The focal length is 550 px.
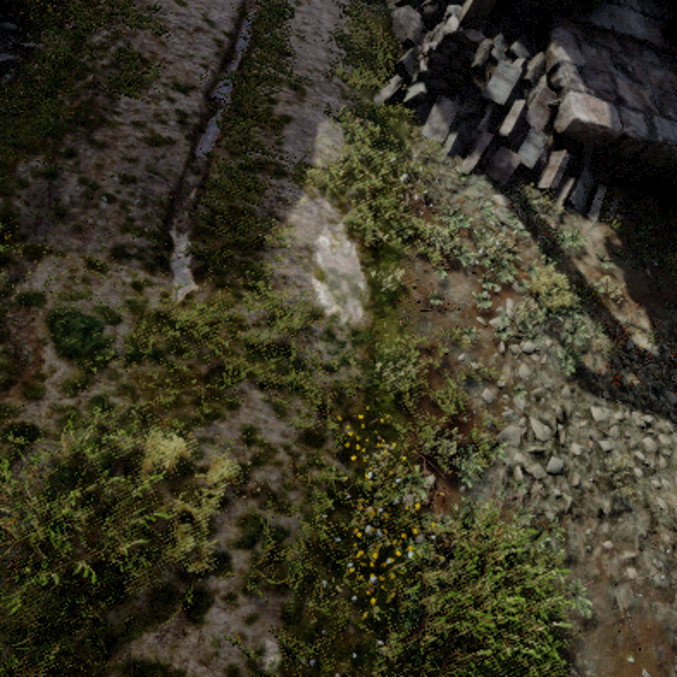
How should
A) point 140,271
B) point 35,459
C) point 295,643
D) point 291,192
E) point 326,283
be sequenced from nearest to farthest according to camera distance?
point 35,459, point 295,643, point 140,271, point 326,283, point 291,192

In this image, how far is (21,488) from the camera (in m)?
4.29

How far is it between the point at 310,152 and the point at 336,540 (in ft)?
15.1

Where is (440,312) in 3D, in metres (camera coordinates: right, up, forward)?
(1.22, 0.33, 6.60)

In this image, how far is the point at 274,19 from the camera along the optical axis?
25.5 feet

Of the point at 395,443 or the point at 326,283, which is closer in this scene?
the point at 395,443

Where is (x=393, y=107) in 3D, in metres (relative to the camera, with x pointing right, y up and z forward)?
(0.81, 3.38, 7.85)

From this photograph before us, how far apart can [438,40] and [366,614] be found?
7293 millimetres

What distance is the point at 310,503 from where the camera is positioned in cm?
501

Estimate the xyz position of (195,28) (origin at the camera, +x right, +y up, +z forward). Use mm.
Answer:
(-1925, 4196, 7233)

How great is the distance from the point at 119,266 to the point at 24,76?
230 centimetres

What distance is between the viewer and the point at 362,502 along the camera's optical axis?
5.22m

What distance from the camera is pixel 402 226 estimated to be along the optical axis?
7.00 metres

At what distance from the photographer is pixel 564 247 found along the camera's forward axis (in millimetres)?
7888

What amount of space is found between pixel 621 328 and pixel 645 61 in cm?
492

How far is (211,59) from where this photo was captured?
7.09m

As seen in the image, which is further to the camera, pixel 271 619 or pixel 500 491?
pixel 500 491

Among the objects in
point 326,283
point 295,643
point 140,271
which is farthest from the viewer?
point 326,283

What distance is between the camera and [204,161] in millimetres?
6339

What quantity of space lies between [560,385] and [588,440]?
698mm

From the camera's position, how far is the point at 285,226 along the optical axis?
626 centimetres

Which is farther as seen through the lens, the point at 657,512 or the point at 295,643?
the point at 657,512

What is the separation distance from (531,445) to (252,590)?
3379 mm
